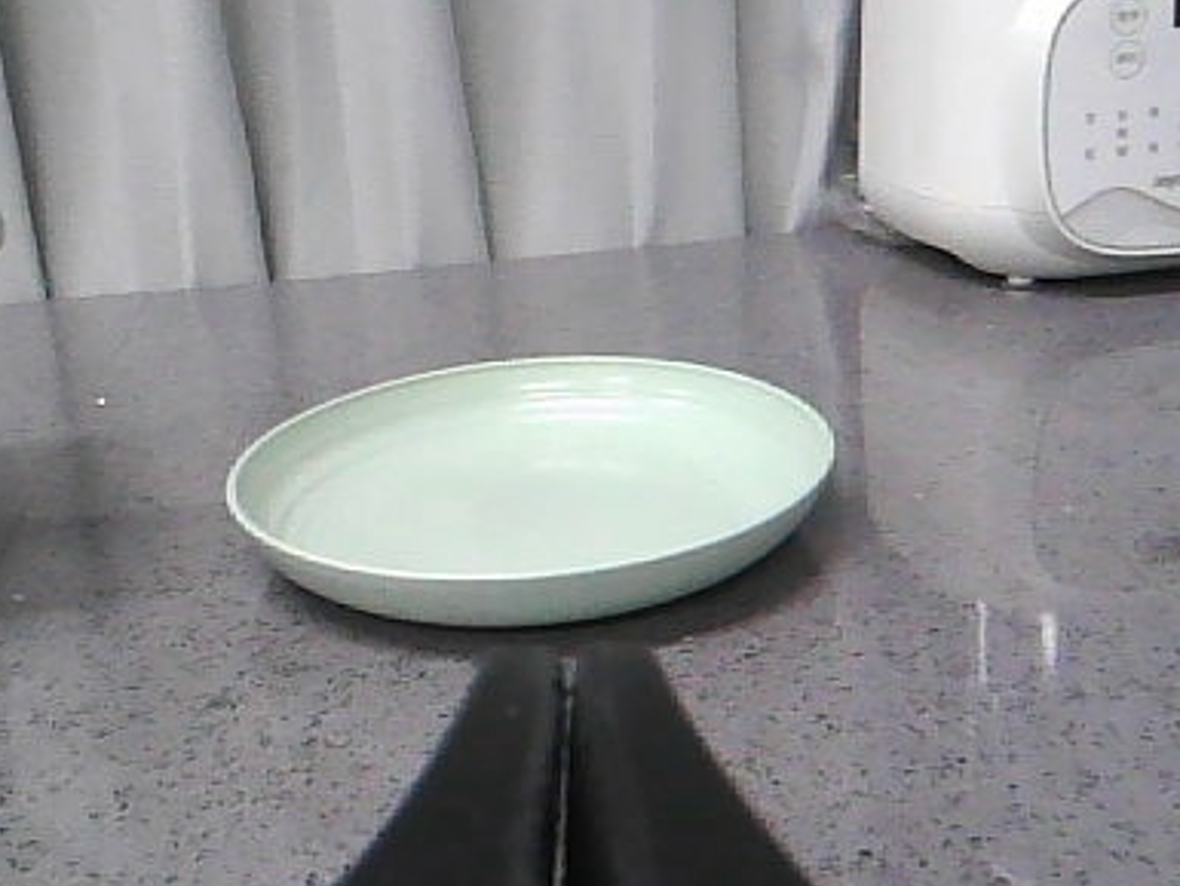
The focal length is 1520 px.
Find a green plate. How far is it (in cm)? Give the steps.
Pixel: (586, 485)
Endpoints: (231, 508), (825, 475)
Apparent span = sqrt((825 - 231)^2 + (508 - 475)^2) = 595 px
Actual span: about 18.9 cm
Distance = focal length * actual span / apparent span = 1520 * 18.9 / 595 = 48.3 cm
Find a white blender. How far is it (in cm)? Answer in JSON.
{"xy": [1104, 26], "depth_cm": 68.9}
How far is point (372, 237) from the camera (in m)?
0.901
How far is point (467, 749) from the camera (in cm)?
9.8
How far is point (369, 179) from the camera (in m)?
0.891
